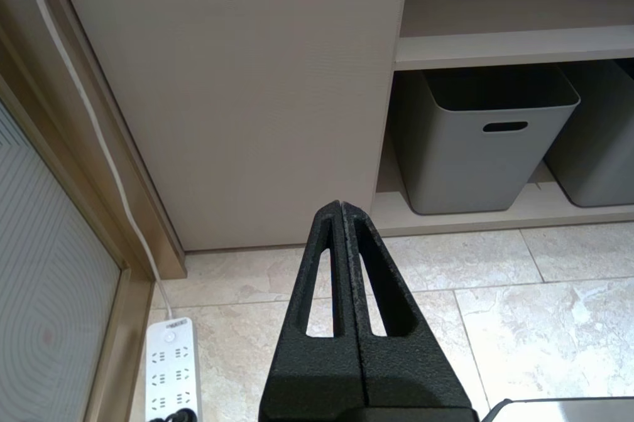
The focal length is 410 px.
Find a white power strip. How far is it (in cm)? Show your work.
Position in the image: (172, 366)
Opposite edges: (146, 382), (199, 378)
Size in pixels = √((199 − 146)² + (382 − 378)²) = 53 px
Actual size ≈ 9.6 cm
Depth = focal length × actual size ÷ size in pixels = 410 × 9.6 ÷ 53 = 74.3 cm
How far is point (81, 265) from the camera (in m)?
0.656
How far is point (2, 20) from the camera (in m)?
0.457
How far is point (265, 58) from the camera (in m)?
0.569
